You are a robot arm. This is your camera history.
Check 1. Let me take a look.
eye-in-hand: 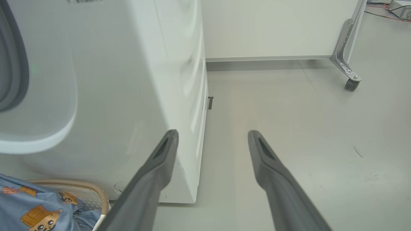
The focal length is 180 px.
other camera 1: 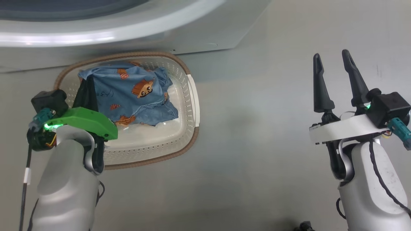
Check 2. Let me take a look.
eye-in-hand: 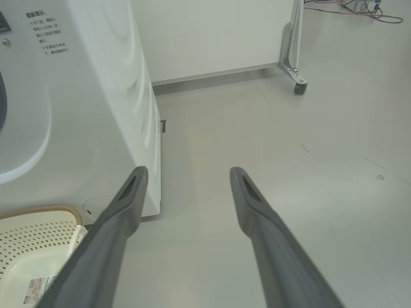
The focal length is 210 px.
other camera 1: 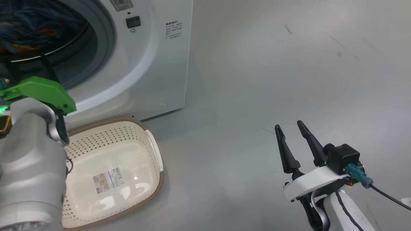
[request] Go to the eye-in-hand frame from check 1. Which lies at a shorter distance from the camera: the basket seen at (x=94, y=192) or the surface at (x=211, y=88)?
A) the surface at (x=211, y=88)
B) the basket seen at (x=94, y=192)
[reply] B)
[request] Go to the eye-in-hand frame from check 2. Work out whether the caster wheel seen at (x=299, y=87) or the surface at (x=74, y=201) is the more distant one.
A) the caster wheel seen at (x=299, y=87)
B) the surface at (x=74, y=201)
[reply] A)
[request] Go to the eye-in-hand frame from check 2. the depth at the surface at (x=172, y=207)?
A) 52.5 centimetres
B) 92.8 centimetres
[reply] A)
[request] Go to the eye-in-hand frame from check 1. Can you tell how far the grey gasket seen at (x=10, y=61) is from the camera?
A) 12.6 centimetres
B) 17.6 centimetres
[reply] B)
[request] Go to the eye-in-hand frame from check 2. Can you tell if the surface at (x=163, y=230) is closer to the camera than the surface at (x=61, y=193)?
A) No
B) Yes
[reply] A)
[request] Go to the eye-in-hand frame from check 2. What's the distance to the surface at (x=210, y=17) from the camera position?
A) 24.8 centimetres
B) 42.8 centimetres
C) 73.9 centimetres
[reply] C)
